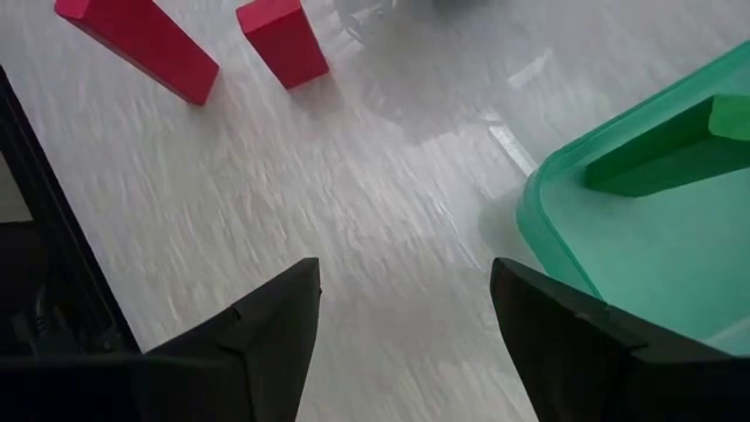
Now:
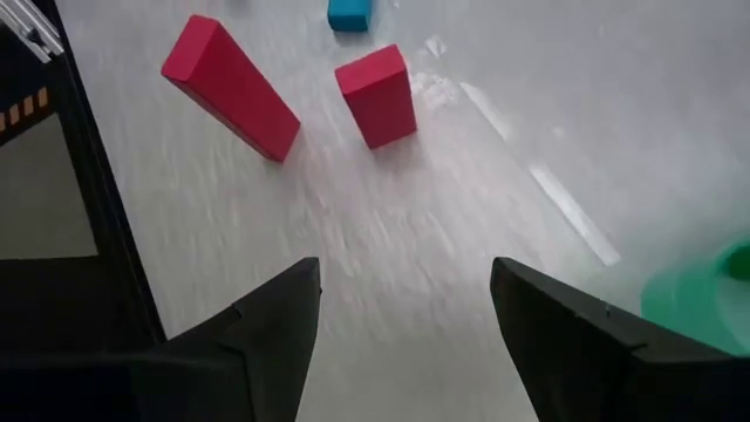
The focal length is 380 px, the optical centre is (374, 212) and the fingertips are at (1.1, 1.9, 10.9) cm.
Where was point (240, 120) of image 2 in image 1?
[151, 61]
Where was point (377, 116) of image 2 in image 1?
[285, 56]
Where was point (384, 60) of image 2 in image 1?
[281, 0]
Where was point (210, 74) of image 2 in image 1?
[109, 12]
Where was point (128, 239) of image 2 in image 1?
[56, 190]
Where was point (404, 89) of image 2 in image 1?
[305, 29]
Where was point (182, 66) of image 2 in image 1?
[75, 3]
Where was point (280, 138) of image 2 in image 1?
[198, 81]
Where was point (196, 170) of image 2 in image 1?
[119, 116]
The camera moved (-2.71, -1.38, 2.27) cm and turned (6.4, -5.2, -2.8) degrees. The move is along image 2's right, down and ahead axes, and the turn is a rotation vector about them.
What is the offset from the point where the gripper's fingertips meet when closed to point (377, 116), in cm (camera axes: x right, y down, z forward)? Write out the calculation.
Match in image 1: (285, 56)
Lens distortion: small
With the camera's turn undone = (285, 56) rotated by (-6.4, 5.2, 2.8) degrees = (330, 103)
Disparity in x = 330 - 377 = -47 px
Pixels from centre = 330 - 374 = -44 px
Depth = (focal length × move right - pixels from centre × move ahead) / disparity = (380 × (-2.71) - (-44) × 2.27) / (-47) = (-1029.8 - (-99.88)) / (-47) = -929.92 / (-47) = 19.8 cm
Right of the camera = (x - centre x) × depth / focal length = (377 - 374) × 19.8 / 380 = 0.2 cm
Down from the camera = (y - centre y) × depth / focal length = (116 - 212) × 19.8 / 380 = -5.0 cm
Offset = (right, down, depth) - fingertips = (0.2, -5.0, 19.8) - (1.1, 1.9, 10.9) = (-0.9, -6.9, 8.9) cm
Would closing now pinch that exact spot? no
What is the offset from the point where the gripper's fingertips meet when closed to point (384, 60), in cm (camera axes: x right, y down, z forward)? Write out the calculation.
Match in image 1: (281, 0)
Lens distortion: small
With the camera's turn undone = (281, 0) rotated by (-6.4, 5.2, 2.8) degrees = (329, 52)
Disparity in x = 329 - 384 = -55 px
Pixels from centre = 329 - 374 = -45 px
Depth = (focal length × move right - pixels from centre × move ahead) / disparity = (380 × (-2.71) - (-45) × 2.27) / (-55) = (-1029.8 - (-102.15)) / (-55) = -927.65 / (-55) = 16.9 cm
Right of the camera = (x - centre x) × depth / focal length = (384 - 374) × 16.9 / 380 = 0.4 cm
Down from the camera = (y - centre y) × depth / focal length = (60 - 212) × 16.9 / 380 = -6.8 cm
Offset = (right, down, depth) - fingertips = (0.4, -6.8, 16.9) - (1.1, 1.9, 10.9) = (-0.7, -8.7, 6.0) cm
Would closing now pinch that exact spot? no
